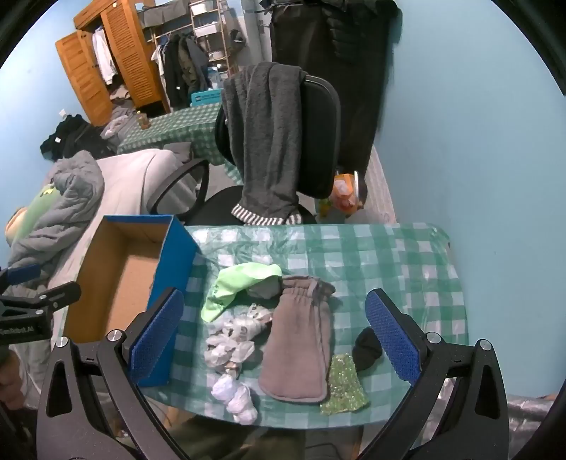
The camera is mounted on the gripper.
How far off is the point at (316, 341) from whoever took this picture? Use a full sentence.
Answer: Seen from the camera, the point at (316, 341) lies at a depth of 29.5cm.
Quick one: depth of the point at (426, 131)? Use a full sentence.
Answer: Relative to the camera, the point at (426, 131) sits at a depth of 46.8cm.
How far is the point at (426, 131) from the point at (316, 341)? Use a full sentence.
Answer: The point at (426, 131) and the point at (316, 341) are 60.9cm apart.
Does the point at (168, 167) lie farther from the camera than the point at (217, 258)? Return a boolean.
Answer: true
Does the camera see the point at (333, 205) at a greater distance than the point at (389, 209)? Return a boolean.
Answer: true
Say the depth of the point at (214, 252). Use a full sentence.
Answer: The point at (214, 252) has a depth from the camera of 43.7cm.
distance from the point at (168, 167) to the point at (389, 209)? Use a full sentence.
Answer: distance from the point at (168, 167) to the point at (389, 209) is roughly 120.7cm
